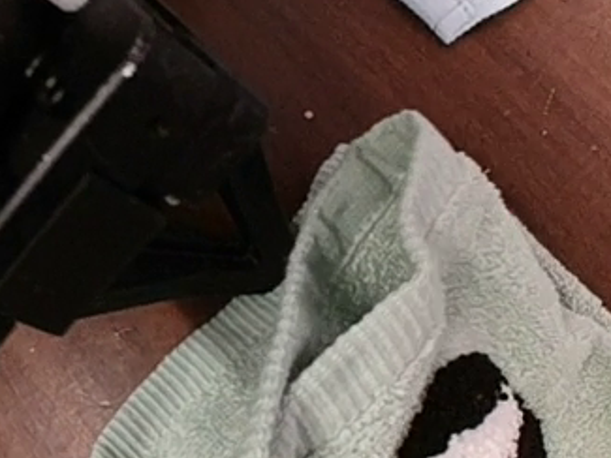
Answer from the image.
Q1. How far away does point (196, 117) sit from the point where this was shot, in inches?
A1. 3.3 in

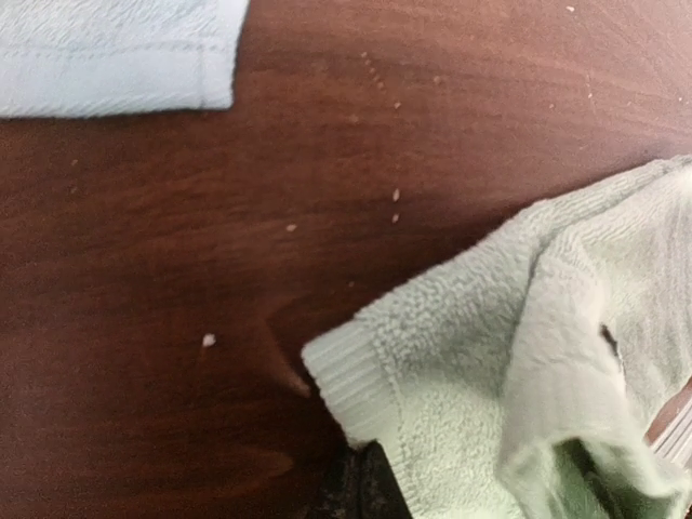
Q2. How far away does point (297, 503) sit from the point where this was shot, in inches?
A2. 3.6 in

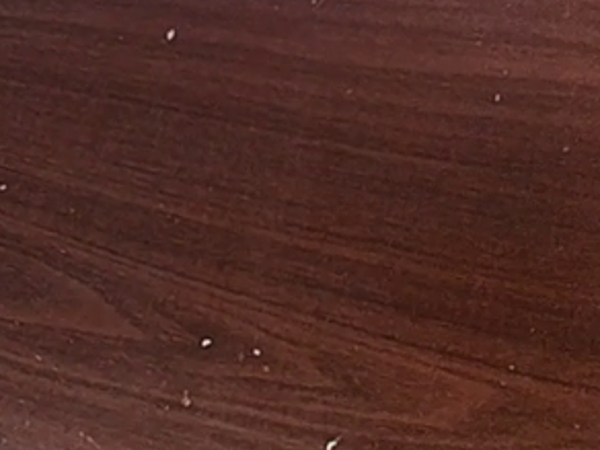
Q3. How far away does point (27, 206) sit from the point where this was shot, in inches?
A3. 12.4 in

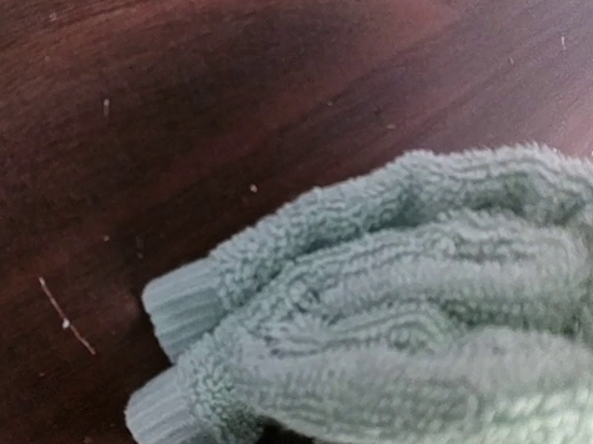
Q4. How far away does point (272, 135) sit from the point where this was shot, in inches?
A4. 3.4 in

